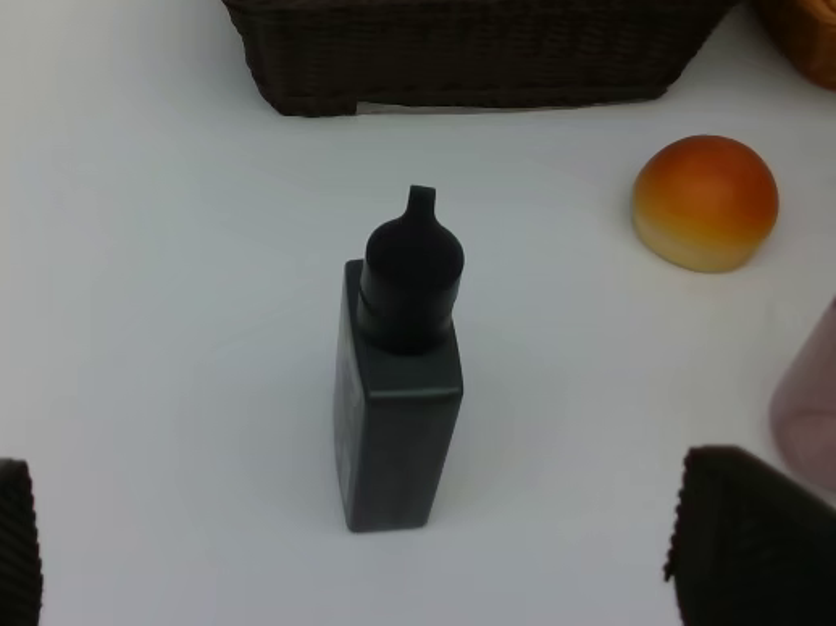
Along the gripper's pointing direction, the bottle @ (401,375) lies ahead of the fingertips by 15.4cm.
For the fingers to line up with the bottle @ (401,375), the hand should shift 2.0cm right.
